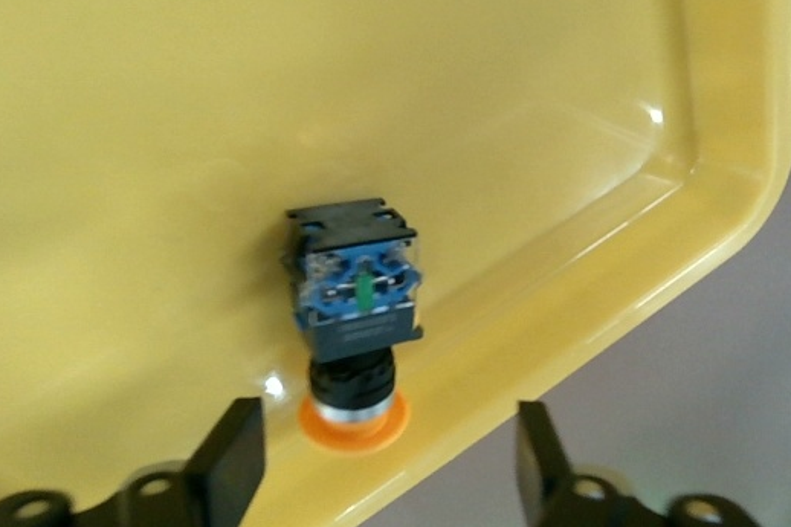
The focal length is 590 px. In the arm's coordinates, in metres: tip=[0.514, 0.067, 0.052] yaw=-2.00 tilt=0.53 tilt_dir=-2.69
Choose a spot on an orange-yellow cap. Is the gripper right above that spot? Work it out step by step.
Orange-yellow cap: at (355, 433)
Spot straight below the gripper: (359, 362)
Error right in the image ≈ -0.003 m
Error up in the image ≈ -0.030 m
Image right, in the arm's axes = (cos(yaw), sin(yaw)) = (cos(-2.00), sin(-2.00)) = (-0.416, -0.909)
Image up, in the arm's axes = (-sin(yaw), cos(yaw)) = (0.909, -0.416)
Move = error right × image right + error up × image up = -0.003 × (-0.416, -0.909) + (-0.030) × (0.909, -0.416) = (-0.026, 0.015) m
New position = tip + move = (0.514, 0.067) + (-0.026, 0.015) = (0.488, 0.082) m
Length of the move = √((-0.026)² + 0.015²) = 0.030 m
Lined up (within 0.02 m)? 0.030 ≥ 0.02, so no
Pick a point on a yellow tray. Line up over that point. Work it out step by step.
Yellow tray: at (248, 26)
Spot straight below the gripper: (359, 362)
Error right in the image ≈ -0.016 m
Error up in the image ≈ 0.102 m
Image right, in the arm's axes = (cos(yaw), sin(yaw)) = (cos(-2.00), sin(-2.00)) = (-0.416, -0.909)
Image up, in the arm's axes = (-sin(yaw), cos(yaw)) = (0.909, -0.416)
Move = error right × image right + error up × image up = -0.016 × (-0.416, -0.909) + 0.102 × (0.909, -0.416) = (0.099, -0.028) m
New position = tip + move = (0.514, 0.067) + (0.099, -0.028) = (0.613, 0.039) m
Length of the move = √(0.099² + (-0.028)²) = 0.103 m
Already lined up (within 0.02 m)? 0.103 ≥ 0.02, so no
